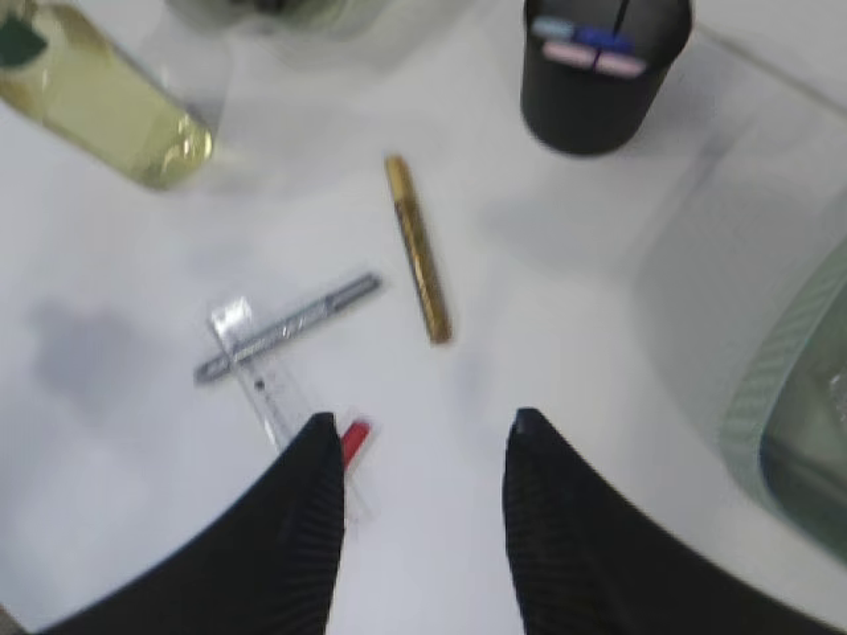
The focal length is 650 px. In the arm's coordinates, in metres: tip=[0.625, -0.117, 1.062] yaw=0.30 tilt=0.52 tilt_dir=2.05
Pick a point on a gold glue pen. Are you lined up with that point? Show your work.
Gold glue pen: at (417, 249)
Spot straight below the gripper: (458, 373)
Gap right in the picture: about -0.024 m
Gap up in the picture: about 0.077 m
Picture right, in the arm's axes = (cos(yaw), sin(yaw)) = (cos(0.30), sin(0.30)) = (0.955, 0.296)
Picture up, in the arm's axes = (-sin(yaw), cos(yaw)) = (-0.296, 0.955)
Move = gap right * picture right + gap up * picture up = -0.024 * (0.955, 0.296) + 0.077 * (-0.296, 0.955) = (-0.046, 0.066) m
Target = tip + move = (0.625, -0.117) + (-0.046, 0.066) = (0.579, -0.051) m
Distance to move = sqrt((-0.046)^2 + 0.066^2) = 0.080 m
Lined up (within 0.02 m)? 0.080 >= 0.02, so no
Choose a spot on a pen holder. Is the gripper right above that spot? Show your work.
Pen holder: at (601, 93)
Spot straight below the gripper: (458, 373)
Gap right in the picture: about 0.075 m
Gap up in the picture: about 0.142 m
Picture right, in the arm's axes = (cos(yaw), sin(yaw)) = (cos(0.30), sin(0.30)) = (0.955, 0.296)
Picture up, in the arm's axes = (-sin(yaw), cos(yaw)) = (-0.296, 0.955)
Move = gap right * picture right + gap up * picture up = 0.075 * (0.955, 0.296) + 0.142 * (-0.296, 0.955) = (0.030, 0.158) m
Target = tip + move = (0.625, -0.117) + (0.030, 0.158) = (0.655, 0.041) m
Distance to move = sqrt(0.030^2 + 0.158^2) = 0.161 m
Lined up (within 0.02 m)? 0.161 >= 0.02, so no
